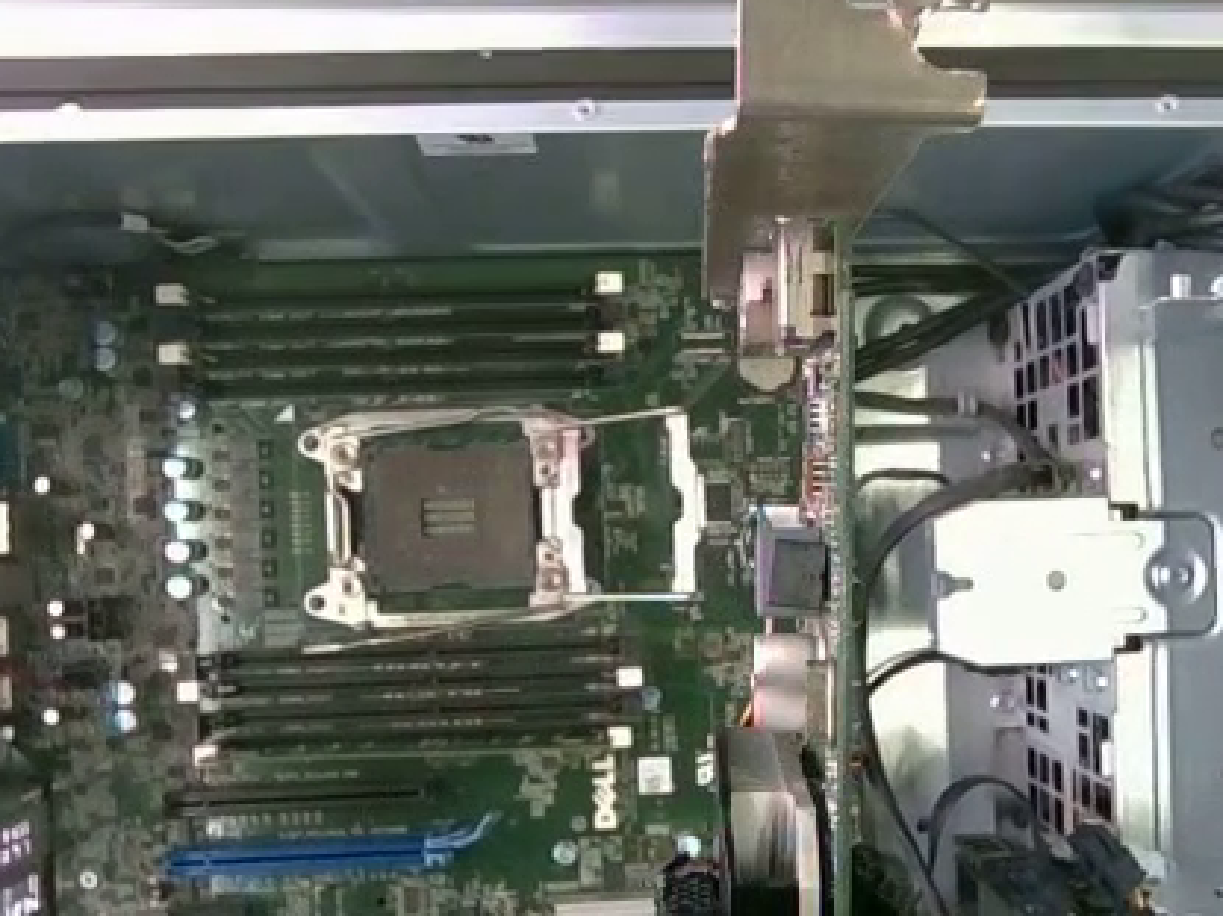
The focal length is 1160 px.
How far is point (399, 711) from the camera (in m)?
0.405
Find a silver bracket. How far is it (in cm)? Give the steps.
Pixel: (1041, 575)
Edges: (937, 585), (1217, 577)
Size in pixels = √((1217 - 937)² + (585 - 577)²) = 280 px
Real size ≈ 8.5 cm
Depth = focal length × real size / size in pixels = 1160 × 8.5 / 280 = 35.2 cm
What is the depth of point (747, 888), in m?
0.131
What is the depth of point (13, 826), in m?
0.378
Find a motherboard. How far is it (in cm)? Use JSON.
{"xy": [366, 575], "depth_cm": 40.3}
